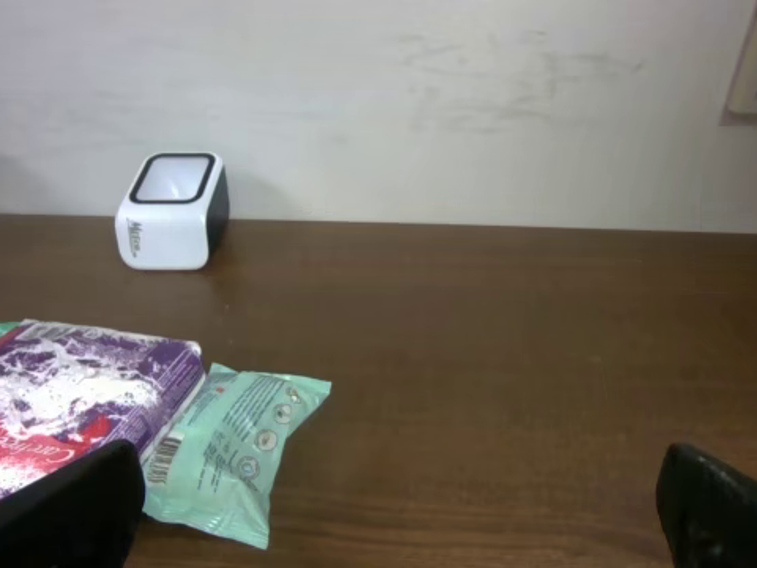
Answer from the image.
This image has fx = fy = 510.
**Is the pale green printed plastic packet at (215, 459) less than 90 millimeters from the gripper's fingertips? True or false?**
False

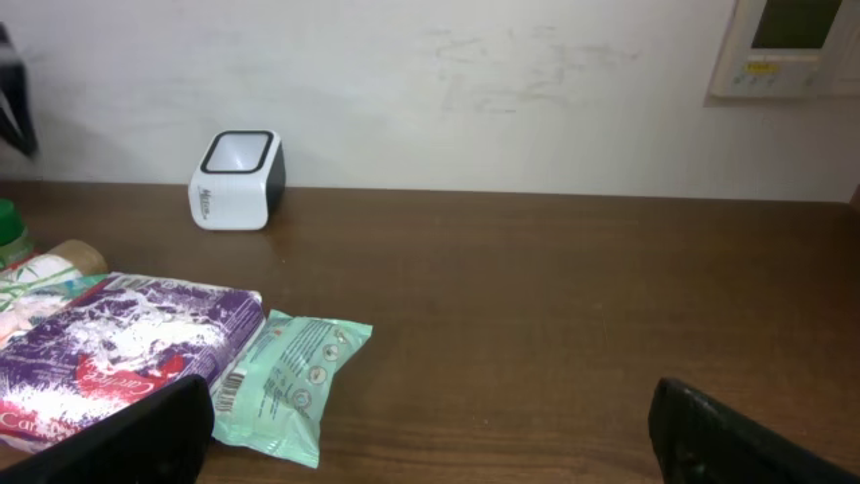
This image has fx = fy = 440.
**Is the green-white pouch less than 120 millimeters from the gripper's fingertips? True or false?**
False

